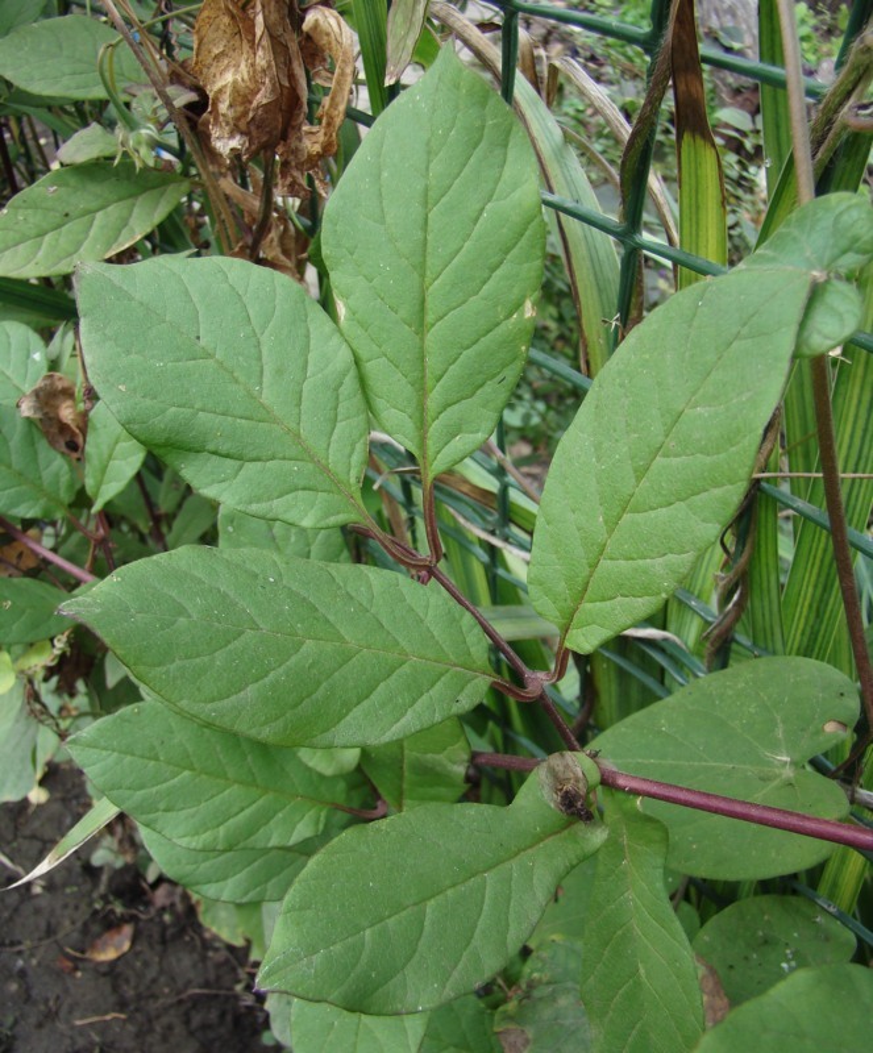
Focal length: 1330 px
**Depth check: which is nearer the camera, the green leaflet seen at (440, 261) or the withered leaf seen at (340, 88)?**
The green leaflet

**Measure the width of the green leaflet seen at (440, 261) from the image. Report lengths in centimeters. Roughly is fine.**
About 4 cm

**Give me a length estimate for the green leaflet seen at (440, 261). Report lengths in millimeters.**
About 83 mm

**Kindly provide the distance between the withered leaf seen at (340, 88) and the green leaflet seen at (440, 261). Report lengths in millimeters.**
About 77 mm

